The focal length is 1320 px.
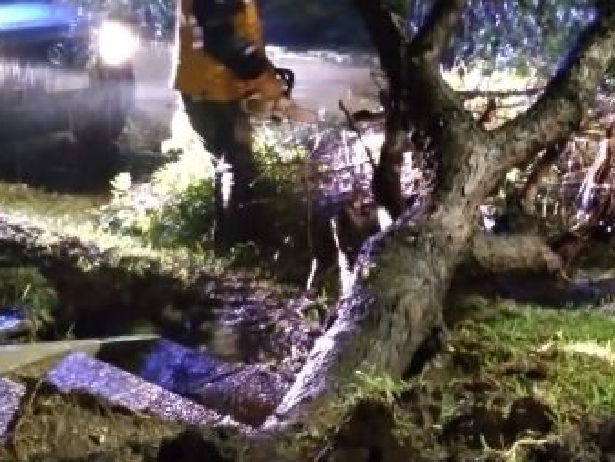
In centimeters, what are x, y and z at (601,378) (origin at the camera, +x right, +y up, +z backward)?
(109, -55, -480)

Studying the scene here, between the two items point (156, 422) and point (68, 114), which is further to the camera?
point (68, 114)

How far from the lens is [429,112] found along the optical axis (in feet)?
20.8

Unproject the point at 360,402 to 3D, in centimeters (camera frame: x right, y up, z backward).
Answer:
(13, -44, -334)

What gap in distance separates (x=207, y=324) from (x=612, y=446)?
422 cm

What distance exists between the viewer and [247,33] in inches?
301

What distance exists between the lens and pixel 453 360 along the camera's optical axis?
5125mm

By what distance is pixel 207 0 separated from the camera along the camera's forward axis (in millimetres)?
7567

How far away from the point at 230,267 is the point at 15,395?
9.07 feet

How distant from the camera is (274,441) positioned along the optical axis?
3688 mm

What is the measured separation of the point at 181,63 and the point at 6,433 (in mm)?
3807

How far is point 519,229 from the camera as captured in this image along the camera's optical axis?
21.7 ft

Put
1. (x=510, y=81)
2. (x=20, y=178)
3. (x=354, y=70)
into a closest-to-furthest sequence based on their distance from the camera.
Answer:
1. (x=510, y=81)
2. (x=20, y=178)
3. (x=354, y=70)

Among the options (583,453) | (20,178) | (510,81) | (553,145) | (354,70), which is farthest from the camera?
(354,70)

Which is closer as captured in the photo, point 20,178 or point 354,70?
point 20,178

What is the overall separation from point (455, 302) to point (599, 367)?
1.54 metres

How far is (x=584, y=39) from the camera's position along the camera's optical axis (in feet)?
22.9

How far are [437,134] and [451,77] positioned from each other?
2561 millimetres

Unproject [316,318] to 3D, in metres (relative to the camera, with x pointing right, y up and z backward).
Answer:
(0.05, -0.46, -6.88)

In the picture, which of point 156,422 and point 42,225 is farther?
point 42,225

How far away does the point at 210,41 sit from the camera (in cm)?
769

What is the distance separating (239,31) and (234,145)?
0.72 meters

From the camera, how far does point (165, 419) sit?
4.82 m
